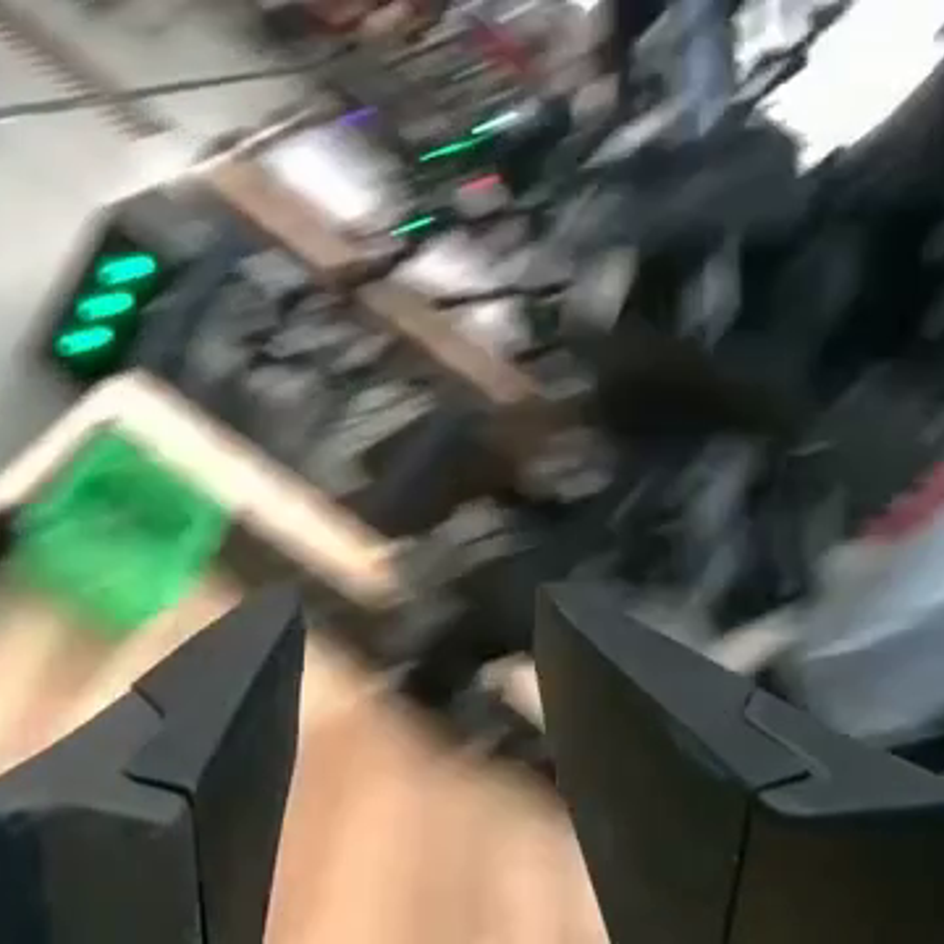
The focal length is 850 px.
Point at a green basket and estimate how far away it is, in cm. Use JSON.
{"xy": [121, 525], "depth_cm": 68.6}
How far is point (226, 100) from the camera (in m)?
5.223
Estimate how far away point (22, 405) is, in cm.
213.4
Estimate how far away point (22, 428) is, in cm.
206.4
